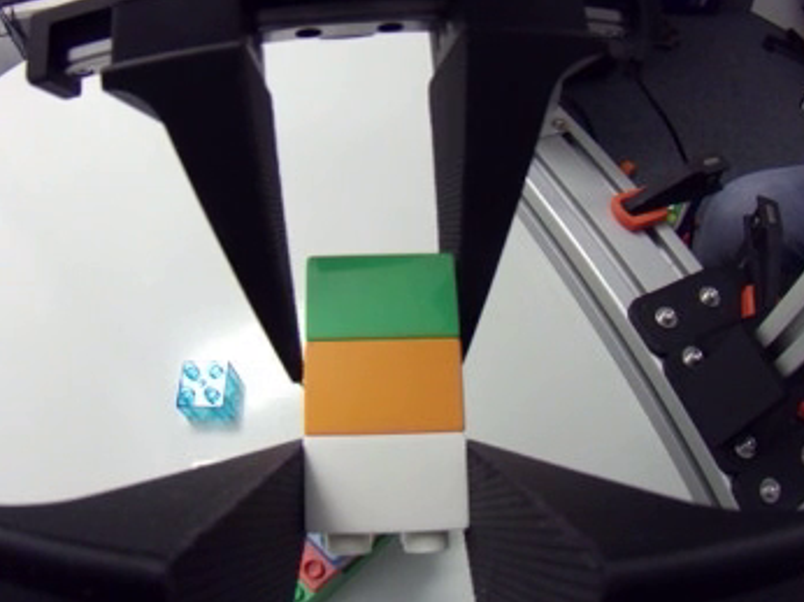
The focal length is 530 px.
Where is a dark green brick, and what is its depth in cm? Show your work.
Position in the image: (384, 296)
Edges: (307, 296), (456, 296)
Size in pixels = 456 - 307 = 149 px
Real size ~ 3.0 cm
Depth = focal length * real size / size in pixels = 530 * 3.0 / 149 = 10.7 cm
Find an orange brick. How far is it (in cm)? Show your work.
Position in the image: (384, 384)
Edges: (305, 386), (461, 386)
Size in pixels = 461 - 305 = 156 px
Real size ~ 3.0 cm
Depth = focal length * real size / size in pixels = 530 * 3.0 / 156 = 10.2 cm
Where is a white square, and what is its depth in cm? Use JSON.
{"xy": [384, 479], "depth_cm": 9.6}
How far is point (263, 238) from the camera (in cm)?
10.5
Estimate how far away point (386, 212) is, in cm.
39.6
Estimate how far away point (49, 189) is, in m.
0.453
